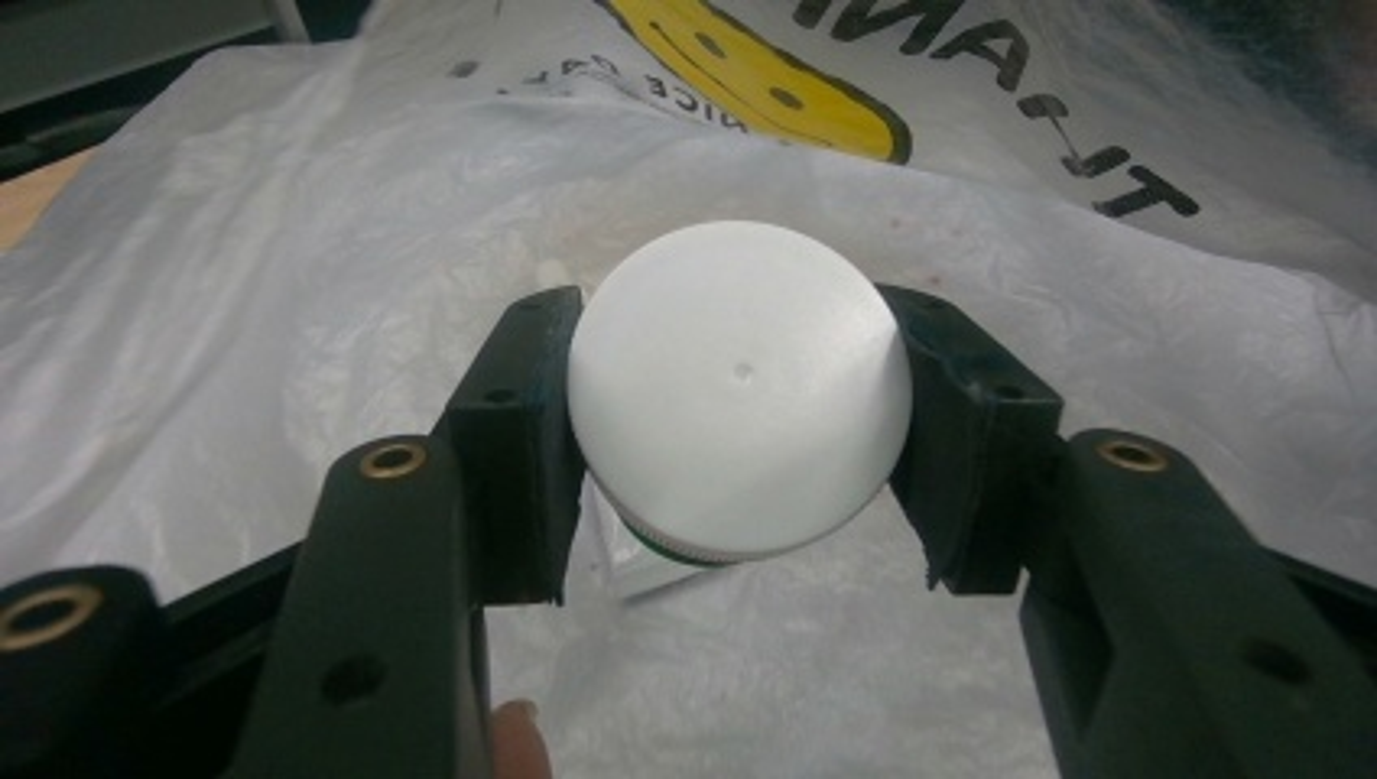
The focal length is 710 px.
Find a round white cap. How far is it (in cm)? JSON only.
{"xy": [742, 397], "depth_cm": 7.2}
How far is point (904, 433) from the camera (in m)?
0.078
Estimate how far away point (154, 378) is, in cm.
24.3
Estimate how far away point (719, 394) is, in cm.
7.2
